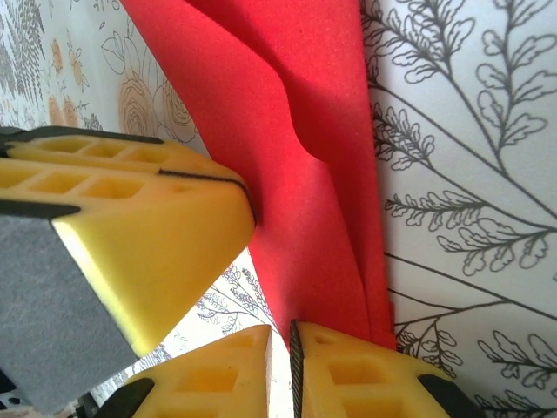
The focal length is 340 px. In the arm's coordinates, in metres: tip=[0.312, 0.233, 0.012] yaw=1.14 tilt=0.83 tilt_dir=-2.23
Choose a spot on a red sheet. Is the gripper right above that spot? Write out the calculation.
Red sheet: at (305, 131)
Where the gripper would land: (288, 336)
Offset right in the image ≈ 0.009 m
Offset up in the image ≈ 0.056 m
Image right, in the arm's axes = (cos(yaw), sin(yaw)) = (cos(1.14), sin(1.14)) = (0.418, 0.909)
Image up, in the arm's axes = (-sin(yaw), cos(yaw)) = (-0.909, 0.418)
Move = offset right · image right + offset up · image up = 0.009 · (0.418, 0.909) + 0.056 · (-0.909, 0.418) = (-0.047, 0.032) m
Goal = tip + move = (0.312, 0.233) + (-0.047, 0.032) = (0.265, 0.265) m
Length of the move = √((-0.047)² + 0.032²) = 0.057 m
Lined up (within 0.02 m)? 0.057 ≥ 0.02, so no
